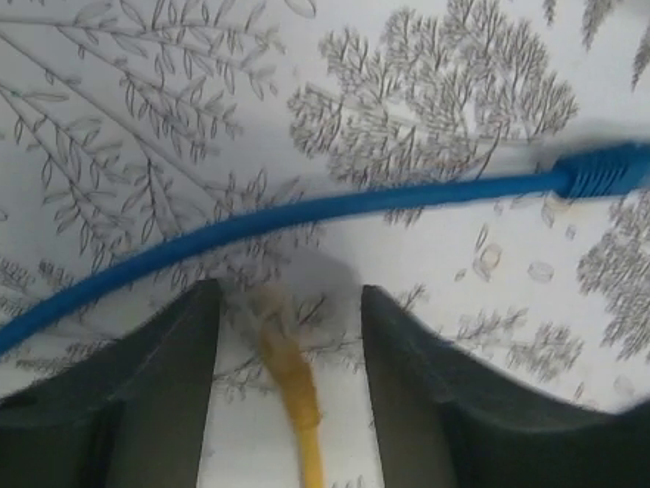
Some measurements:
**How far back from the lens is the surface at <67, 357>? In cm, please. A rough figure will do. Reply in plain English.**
The range from the camera to the surface at <67, 357> is 15 centimetres.

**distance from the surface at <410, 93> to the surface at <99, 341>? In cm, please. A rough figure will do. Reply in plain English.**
The actual distance between the surface at <410, 93> and the surface at <99, 341> is close to 10 centimetres.

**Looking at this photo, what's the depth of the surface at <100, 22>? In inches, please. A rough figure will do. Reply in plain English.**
From the viewpoint of this photo, the surface at <100, 22> is 5 inches away.

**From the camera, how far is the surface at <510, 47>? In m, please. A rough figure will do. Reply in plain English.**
The surface at <510, 47> is at a depth of 0.15 metres.

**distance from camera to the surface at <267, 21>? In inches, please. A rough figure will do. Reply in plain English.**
The distance between the lens and the surface at <267, 21> is 5 inches.

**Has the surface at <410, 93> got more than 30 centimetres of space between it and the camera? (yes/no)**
no

